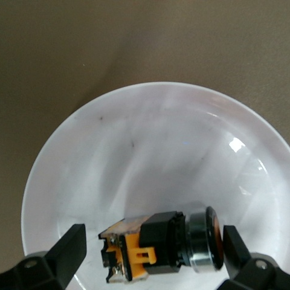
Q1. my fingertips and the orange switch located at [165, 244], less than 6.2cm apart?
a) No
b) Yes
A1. b) Yes

